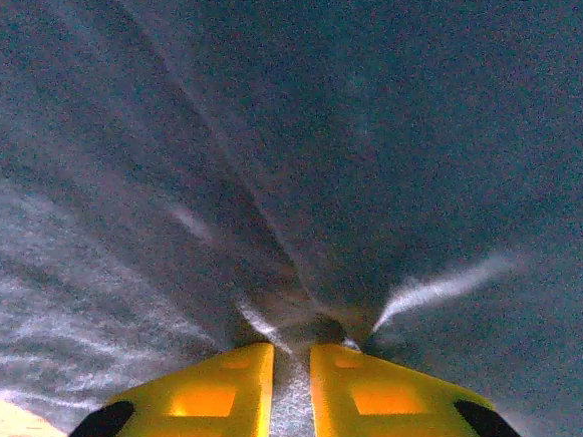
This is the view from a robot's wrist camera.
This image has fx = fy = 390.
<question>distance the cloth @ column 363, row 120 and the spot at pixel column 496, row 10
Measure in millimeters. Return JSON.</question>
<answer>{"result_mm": 21}</answer>
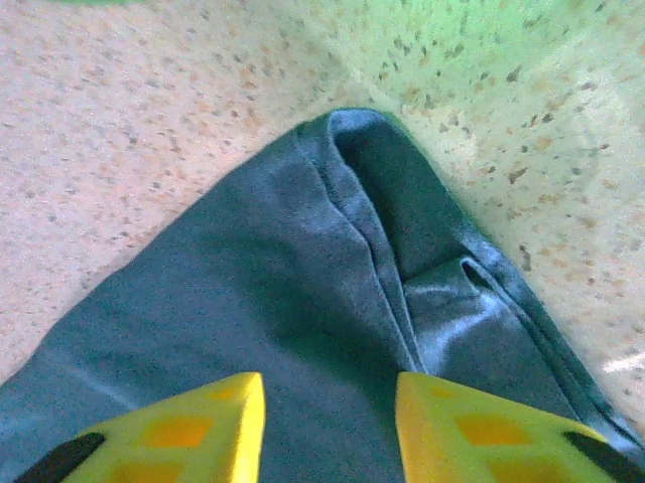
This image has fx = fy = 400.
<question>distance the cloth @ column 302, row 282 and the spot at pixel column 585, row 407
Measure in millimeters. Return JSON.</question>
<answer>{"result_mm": 92}</answer>
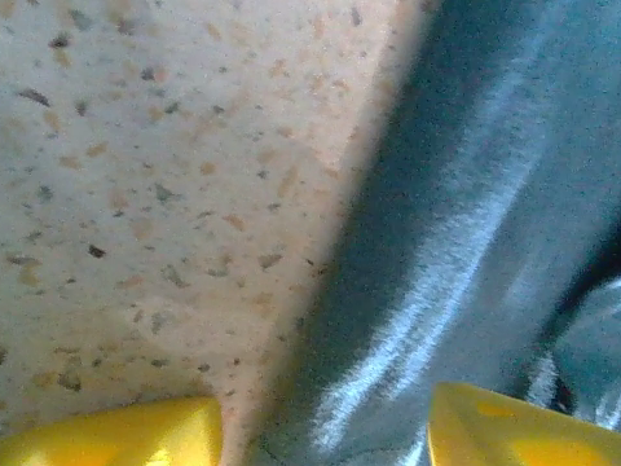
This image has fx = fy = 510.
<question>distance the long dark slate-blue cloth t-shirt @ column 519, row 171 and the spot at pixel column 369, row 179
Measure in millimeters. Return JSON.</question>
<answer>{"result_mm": 29}</answer>
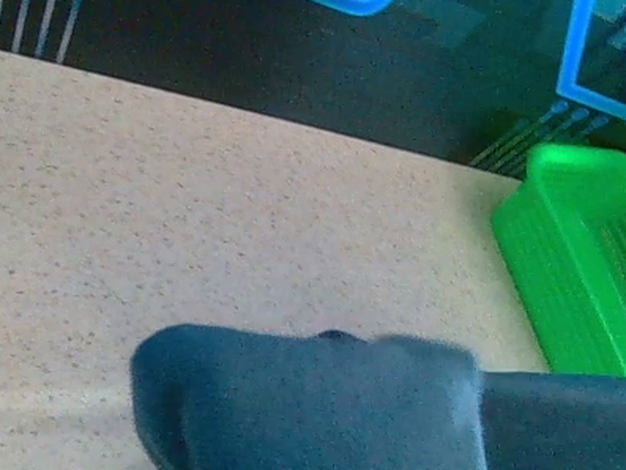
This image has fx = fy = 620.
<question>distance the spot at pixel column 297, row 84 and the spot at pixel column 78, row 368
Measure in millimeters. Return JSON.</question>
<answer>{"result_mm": 346}</answer>
